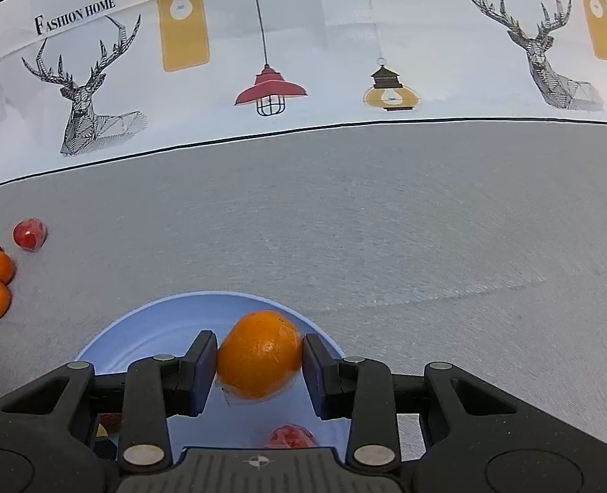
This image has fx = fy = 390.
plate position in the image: (x=138, y=333)
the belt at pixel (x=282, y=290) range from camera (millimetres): Not found.
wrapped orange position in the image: (x=260, y=353)
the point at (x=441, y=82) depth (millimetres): 422
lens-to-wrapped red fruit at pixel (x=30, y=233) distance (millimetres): 310
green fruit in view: 0.
